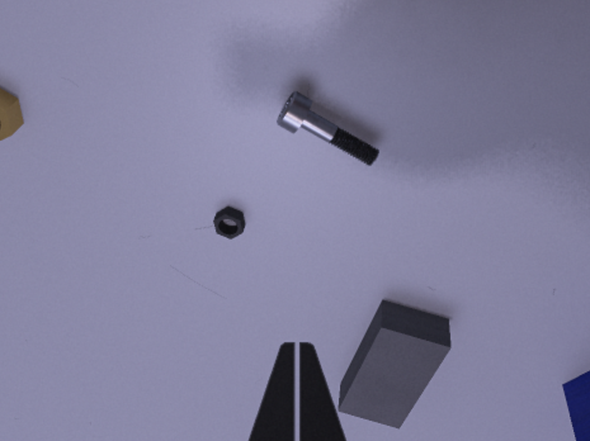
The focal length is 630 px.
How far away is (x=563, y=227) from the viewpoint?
20.6 cm

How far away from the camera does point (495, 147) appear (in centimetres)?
19.2

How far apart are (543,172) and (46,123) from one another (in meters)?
0.16

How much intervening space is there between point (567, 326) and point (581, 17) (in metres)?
0.12

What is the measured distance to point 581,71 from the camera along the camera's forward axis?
174 millimetres

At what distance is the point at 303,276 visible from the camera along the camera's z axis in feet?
0.77

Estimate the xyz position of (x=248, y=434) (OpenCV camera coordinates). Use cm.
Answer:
(-2.2, 10.0, 30.2)

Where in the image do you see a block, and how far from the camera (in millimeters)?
(393,364), 237 millimeters

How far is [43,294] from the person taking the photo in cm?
26.2

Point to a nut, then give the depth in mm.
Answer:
[227,228], 223 mm

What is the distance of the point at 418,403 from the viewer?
0.889ft

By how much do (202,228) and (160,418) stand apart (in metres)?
0.12

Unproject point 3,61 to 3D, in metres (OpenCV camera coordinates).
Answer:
(-0.092, -0.050, 0.196)

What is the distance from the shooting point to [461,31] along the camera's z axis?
0.562 feet

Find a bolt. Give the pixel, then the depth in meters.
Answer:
(322, 128), 0.186 meters

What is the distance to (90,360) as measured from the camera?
11.21 inches
